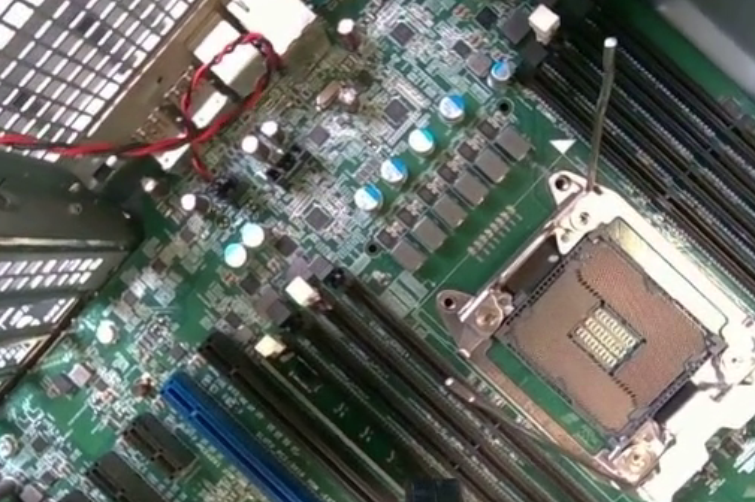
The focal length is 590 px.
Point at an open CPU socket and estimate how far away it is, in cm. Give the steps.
Position in the image: (612, 341)
Edges: (563, 393), (691, 257)
Apparent size = √((691 - 563)² + (393 - 257)²) = 187 px
True size ≈ 6.4 cm
Distance = focal length × true size / apparent size = 590 × 6.4 / 187 = 20.2 cm
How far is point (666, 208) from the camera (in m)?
0.196
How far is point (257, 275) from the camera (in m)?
0.211
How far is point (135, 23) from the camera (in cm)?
15.8
